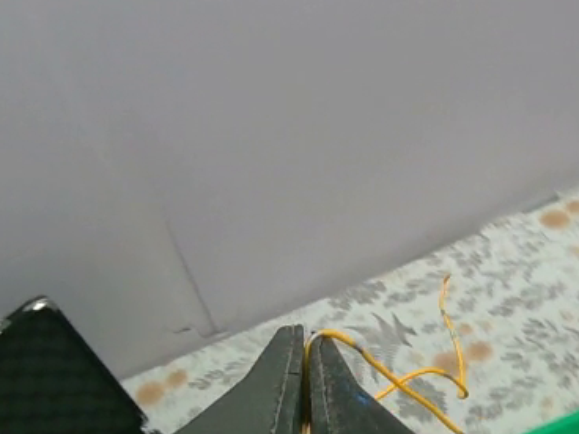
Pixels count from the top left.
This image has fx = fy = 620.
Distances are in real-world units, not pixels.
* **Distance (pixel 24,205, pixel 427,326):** 0.494 m.
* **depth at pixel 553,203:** 0.892 m.
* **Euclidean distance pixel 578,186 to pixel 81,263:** 0.702 m.
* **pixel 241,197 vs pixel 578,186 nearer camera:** Pixel 241,197.
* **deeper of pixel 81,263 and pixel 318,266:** Pixel 318,266.
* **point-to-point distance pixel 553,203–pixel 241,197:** 0.466 m.
